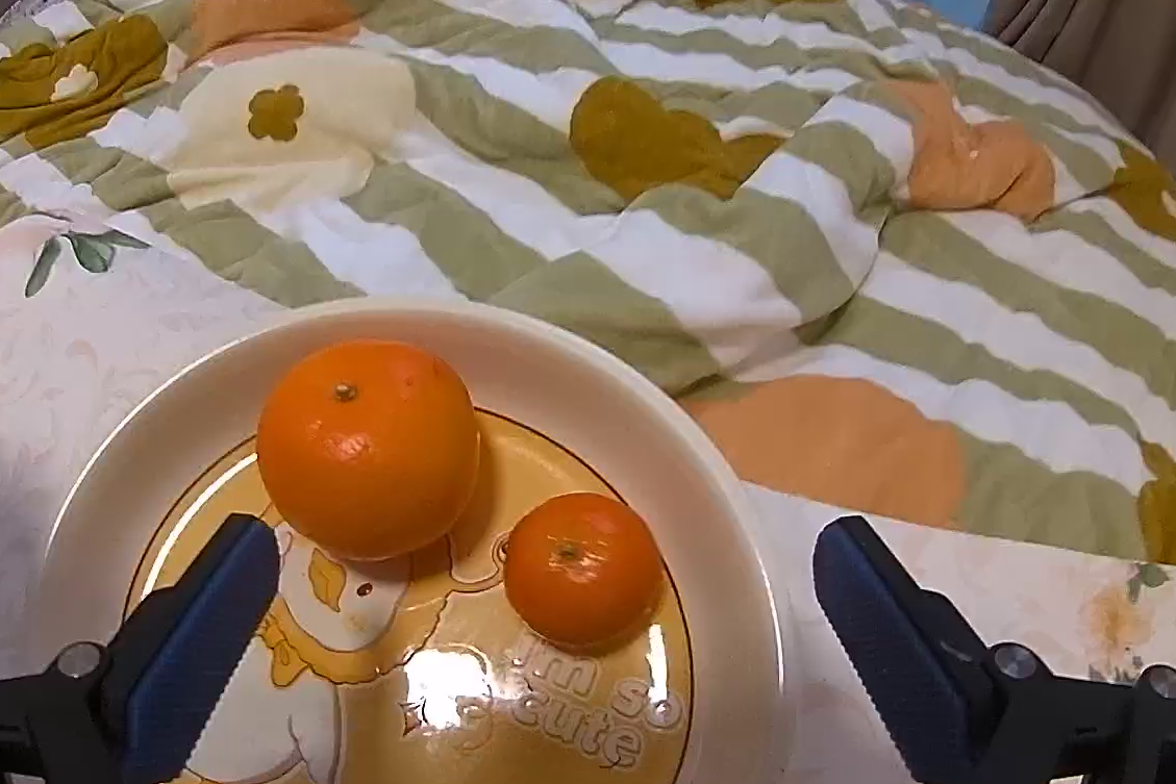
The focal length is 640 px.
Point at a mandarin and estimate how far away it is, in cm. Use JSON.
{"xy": [370, 441], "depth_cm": 14.1}
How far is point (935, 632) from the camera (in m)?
0.07
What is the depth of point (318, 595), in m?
0.16
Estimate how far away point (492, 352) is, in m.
0.18
